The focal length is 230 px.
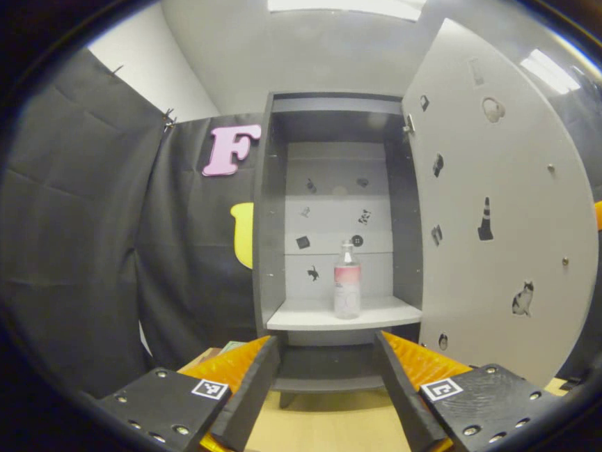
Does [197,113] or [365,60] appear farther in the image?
[197,113]

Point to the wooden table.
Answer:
(328, 433)

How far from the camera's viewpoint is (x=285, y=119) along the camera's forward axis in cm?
58.5

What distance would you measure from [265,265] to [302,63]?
2.17m

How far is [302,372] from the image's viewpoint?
50.3 centimetres

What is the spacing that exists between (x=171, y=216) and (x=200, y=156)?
0.38 metres

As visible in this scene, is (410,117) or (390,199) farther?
(390,199)

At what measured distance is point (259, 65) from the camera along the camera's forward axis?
1625 millimetres

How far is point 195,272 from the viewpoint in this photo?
887 mm

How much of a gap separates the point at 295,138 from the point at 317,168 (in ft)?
0.51

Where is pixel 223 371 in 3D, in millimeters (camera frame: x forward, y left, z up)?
(91, 45, -88)

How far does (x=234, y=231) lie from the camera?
92.1 centimetres

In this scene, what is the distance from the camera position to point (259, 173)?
1.548ft

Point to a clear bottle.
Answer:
[346, 280]

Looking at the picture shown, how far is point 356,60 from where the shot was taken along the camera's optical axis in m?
1.48

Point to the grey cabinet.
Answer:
(273, 251)

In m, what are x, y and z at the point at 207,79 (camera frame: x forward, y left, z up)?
(1.758, 1.092, 1.798)

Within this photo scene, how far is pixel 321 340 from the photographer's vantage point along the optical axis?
675 mm

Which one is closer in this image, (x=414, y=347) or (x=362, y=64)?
(x=414, y=347)

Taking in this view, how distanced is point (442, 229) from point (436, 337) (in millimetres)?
247
